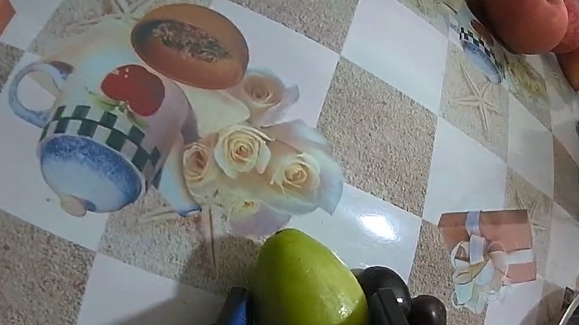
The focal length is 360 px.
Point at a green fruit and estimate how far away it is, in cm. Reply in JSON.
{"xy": [310, 311], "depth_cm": 10.5}
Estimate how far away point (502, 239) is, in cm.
19.8
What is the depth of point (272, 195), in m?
0.142
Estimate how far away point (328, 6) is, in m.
0.166
